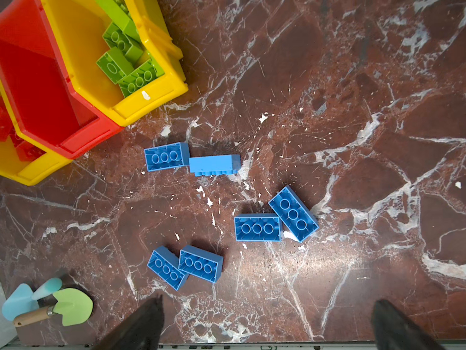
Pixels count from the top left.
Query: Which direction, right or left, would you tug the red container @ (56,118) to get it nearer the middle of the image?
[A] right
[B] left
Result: [A]
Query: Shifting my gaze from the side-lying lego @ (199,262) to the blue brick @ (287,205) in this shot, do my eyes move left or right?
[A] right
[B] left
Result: [A]
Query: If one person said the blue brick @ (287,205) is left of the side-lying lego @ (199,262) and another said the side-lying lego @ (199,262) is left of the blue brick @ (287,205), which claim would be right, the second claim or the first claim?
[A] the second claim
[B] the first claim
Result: [A]
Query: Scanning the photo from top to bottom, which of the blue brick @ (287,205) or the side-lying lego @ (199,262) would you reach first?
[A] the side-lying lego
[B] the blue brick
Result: [B]
